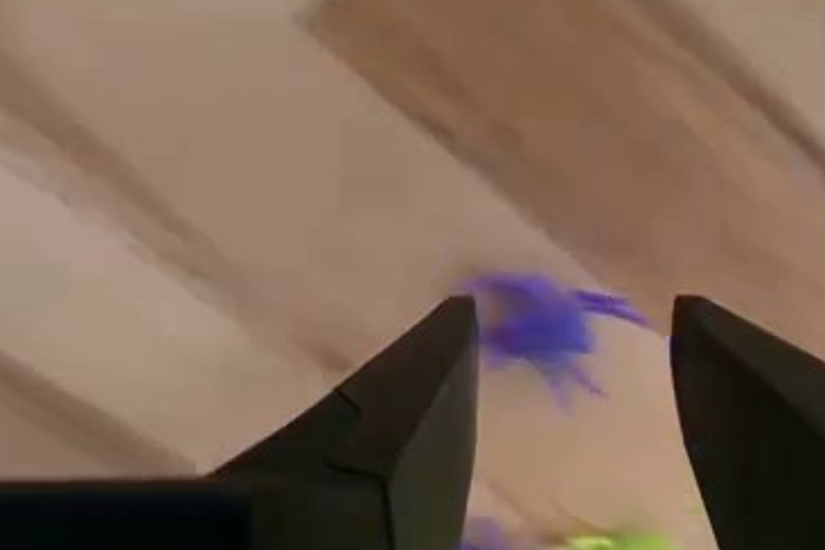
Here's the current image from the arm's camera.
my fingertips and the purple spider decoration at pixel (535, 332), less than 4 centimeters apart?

Yes.

